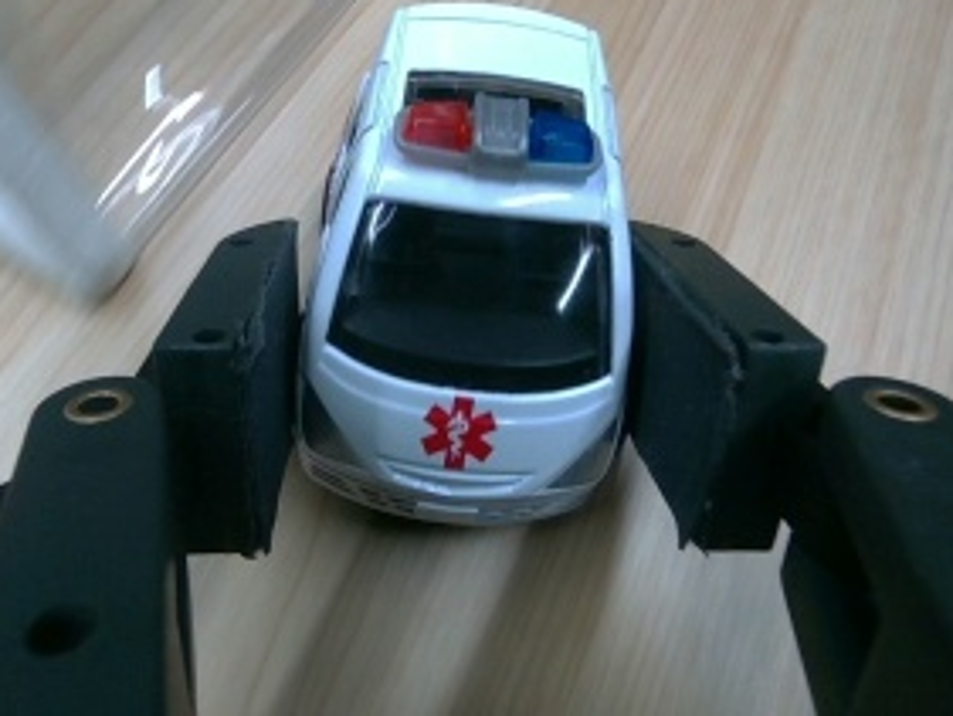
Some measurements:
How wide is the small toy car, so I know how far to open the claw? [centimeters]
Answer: 3.6
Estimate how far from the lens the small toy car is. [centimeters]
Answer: 8.8
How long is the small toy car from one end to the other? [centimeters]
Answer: 6.8
